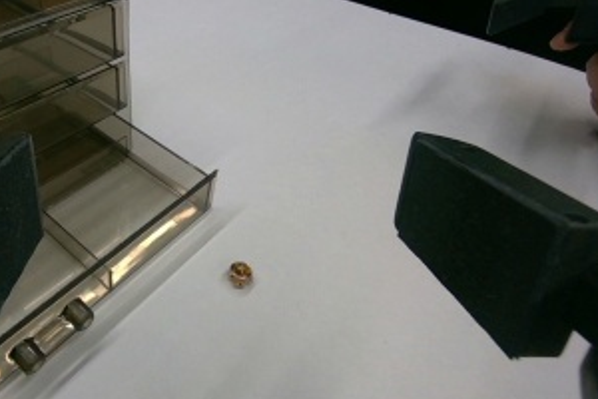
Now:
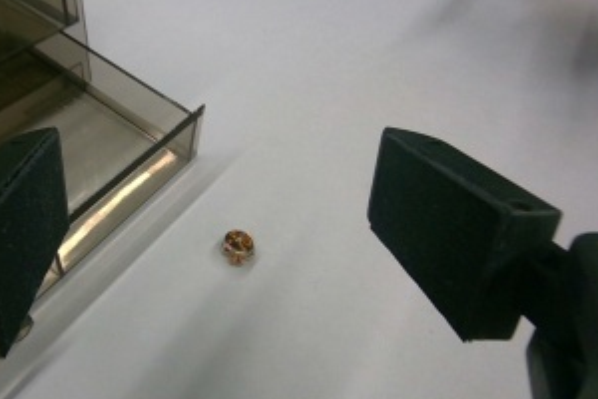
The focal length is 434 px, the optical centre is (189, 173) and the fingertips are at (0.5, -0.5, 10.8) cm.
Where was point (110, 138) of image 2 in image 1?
[144, 193]
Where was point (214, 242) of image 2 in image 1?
[222, 271]
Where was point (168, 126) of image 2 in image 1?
[190, 184]
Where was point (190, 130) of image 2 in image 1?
[206, 188]
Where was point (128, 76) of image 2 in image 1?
[160, 146]
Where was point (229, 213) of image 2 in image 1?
[234, 250]
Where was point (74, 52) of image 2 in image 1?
[121, 129]
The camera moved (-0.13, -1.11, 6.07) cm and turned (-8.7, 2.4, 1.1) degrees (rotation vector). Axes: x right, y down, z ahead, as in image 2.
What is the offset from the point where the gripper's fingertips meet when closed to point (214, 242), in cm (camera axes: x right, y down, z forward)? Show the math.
Same point in image 1: (222, 271)
Lens distortion: small
Without the rotation = (222, 271) rotated by (8.7, -2.4, -1.1) degrees = (204, 203)
Disparity in y = 203 - 242 = -39 px
Pixels from centre = 203 - 173 = 30 px
Depth = (focal length · move down - pixels from centre · move ahead) / disparity = (434 · (-1.11) - 30 · 6.07) / (-39) = (-481.74 - 182.1) / (-39) = -663.84 / (-39) = 17.0 cm
Right of the camera = (x - centre x) · depth / focal length = (214 - 189) · 17.0 / 434 = 1.0 cm
Down from the camera = (y - centre y) · depth / focal length = (242 - 173) · 17.0 / 434 = 2.7 cm
Offset = (right, down, depth) - fingertips = (1.0, 2.7, 17.0) - (0.5, -0.5, 10.8) = (0.5, 3.2, 6.2) cm
Is that point where the fingertips would close? no
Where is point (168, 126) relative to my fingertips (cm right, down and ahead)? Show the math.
Same point in image 1: (190, 184)
Lens distortion: small
Without the rotation = (190, 184) rotated by (8.7, -2.4, -1.1) degrees = (171, 118)
Disparity in y = 118 - 126 = -8 px, too small to triangulate
Depth ≈ 18.6 cm
Right of the camera = (x - centre x) · depth / focal length = (168 - 189) · 18.6 / 434 = -0.9 cm
Down from the camera = (y - centre y) · depth / focal length = (126 - 173) · 18.6 / 434 = -2.0 cm
Offset = (right, down, depth) - fingertips = (-0.9, -2.0, 18.6) - (0.5, -0.5, 10.8) = (-1.4, -1.5, 7.8) cm
Is that point where the fingertips would close? no
